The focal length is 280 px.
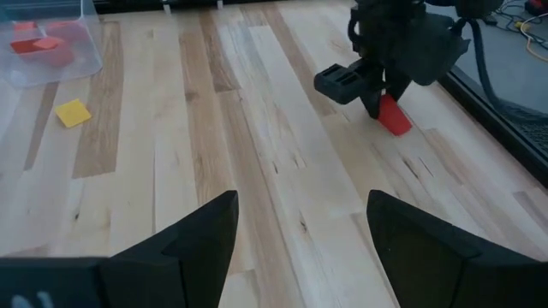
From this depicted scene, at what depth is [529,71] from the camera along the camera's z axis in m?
2.135

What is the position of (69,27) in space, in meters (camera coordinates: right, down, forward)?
(-0.288, -0.178, 0.381)

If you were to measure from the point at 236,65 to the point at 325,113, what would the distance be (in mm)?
174

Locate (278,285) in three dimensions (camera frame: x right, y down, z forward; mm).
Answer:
(1, 117, 250)

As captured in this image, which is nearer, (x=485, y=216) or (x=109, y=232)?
(x=109, y=232)

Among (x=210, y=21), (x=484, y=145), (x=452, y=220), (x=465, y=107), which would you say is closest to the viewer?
(x=452, y=220)

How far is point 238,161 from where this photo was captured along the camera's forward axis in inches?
13.21

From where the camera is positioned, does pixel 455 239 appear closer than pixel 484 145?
Yes

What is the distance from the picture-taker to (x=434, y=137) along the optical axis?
1.234 feet

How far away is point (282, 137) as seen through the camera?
363 millimetres

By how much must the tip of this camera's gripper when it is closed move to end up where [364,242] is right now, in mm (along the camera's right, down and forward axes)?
(77, 69, 170)

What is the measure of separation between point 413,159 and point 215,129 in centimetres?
25.7

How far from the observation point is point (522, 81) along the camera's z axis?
2051 millimetres

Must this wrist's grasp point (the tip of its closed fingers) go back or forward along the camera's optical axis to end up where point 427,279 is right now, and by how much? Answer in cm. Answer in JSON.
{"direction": "back", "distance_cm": 3.9}

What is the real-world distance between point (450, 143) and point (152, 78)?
44.3 centimetres

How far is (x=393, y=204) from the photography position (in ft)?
0.294

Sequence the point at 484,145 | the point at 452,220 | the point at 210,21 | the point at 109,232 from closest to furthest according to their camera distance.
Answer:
the point at 109,232 < the point at 452,220 < the point at 484,145 < the point at 210,21

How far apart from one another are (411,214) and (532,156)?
0.381m

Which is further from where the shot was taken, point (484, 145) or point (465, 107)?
point (465, 107)

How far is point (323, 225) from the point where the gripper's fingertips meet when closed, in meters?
0.191

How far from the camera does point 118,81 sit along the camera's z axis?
41.9cm

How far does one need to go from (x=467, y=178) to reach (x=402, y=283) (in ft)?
1.047

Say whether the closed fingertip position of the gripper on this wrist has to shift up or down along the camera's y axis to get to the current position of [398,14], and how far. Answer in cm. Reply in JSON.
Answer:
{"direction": "up", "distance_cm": 16.4}

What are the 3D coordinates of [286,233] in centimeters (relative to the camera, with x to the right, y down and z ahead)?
(0.9, 7.9, 28.1)

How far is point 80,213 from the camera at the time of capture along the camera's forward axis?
284 mm

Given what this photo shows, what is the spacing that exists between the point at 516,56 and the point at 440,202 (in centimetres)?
278.1

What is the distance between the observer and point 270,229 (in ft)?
0.929
